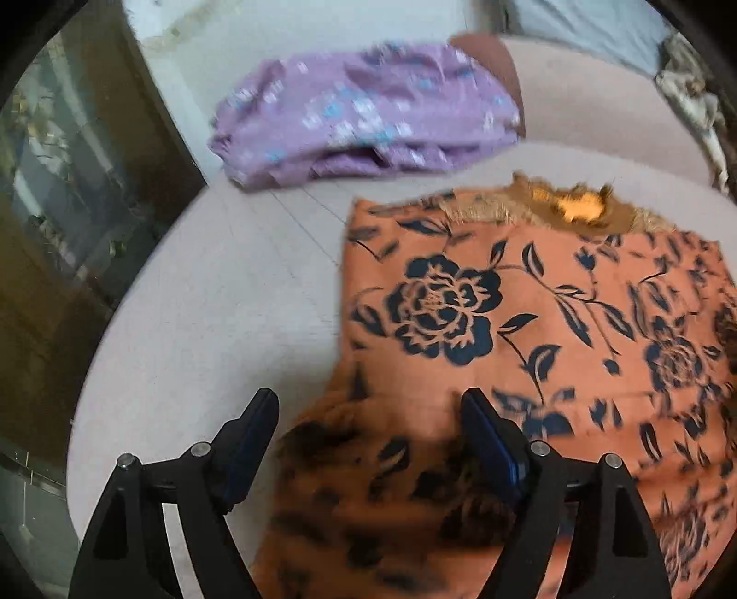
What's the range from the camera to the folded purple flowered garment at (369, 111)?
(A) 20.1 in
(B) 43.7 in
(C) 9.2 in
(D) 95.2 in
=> (C) 9.2 in
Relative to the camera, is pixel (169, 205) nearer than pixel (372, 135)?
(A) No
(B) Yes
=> (A) No
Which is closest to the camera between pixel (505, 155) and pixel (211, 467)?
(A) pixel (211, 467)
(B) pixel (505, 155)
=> (A) pixel (211, 467)
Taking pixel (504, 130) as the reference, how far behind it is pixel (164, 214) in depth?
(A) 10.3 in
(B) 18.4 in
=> (B) 18.4 in
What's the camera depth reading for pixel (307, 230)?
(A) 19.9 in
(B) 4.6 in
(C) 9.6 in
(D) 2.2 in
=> (C) 9.6 in
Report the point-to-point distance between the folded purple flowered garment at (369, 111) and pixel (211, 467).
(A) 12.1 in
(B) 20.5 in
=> (A) 12.1 in
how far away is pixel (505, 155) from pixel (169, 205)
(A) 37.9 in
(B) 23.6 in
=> (A) 37.9 in
